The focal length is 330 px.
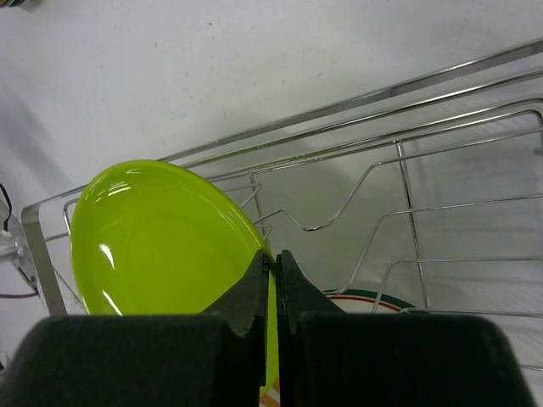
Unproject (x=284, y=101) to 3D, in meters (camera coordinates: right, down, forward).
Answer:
(0.007, -0.076, 0.241)

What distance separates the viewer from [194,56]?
282 millimetres

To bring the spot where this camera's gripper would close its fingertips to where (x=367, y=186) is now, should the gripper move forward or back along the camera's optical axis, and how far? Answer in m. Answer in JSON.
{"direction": "forward", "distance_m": 0.071}

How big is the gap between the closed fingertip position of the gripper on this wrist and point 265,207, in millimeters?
128

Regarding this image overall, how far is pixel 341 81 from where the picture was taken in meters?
0.21

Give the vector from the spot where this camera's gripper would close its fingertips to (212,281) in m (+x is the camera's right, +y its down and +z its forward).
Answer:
(-0.031, 0.016, 0.024)

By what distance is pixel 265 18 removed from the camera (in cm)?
23.5

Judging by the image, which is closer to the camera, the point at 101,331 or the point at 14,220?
the point at 101,331

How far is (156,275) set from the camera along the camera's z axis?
18.9cm

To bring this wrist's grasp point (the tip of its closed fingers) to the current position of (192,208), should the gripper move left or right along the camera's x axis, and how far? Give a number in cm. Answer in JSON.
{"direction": "left", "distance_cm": 3.9}

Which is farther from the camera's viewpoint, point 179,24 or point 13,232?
point 13,232

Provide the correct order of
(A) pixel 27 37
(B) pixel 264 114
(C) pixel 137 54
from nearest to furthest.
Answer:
(B) pixel 264 114
(C) pixel 137 54
(A) pixel 27 37

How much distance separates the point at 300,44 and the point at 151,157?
0.661ft

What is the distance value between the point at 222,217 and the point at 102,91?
0.31m

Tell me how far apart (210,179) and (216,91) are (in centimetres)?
7.7

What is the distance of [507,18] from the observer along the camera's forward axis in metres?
0.16

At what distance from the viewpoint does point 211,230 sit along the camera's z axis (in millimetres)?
164

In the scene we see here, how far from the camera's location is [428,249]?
0.21 m

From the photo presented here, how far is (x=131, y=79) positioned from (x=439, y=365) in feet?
1.23

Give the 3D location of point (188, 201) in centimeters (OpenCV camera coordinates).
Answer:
(-4.3, -0.2, 16.4)

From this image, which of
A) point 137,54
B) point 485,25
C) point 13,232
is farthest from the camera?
point 13,232

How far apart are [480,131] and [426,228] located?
6.3cm

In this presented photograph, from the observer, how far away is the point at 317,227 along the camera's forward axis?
0.810ft

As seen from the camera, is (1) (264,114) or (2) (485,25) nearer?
(2) (485,25)

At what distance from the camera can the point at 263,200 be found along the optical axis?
0.899 feet

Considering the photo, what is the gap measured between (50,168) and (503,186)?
566 mm

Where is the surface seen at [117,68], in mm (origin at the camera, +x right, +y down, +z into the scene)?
(-166, -145, 348)
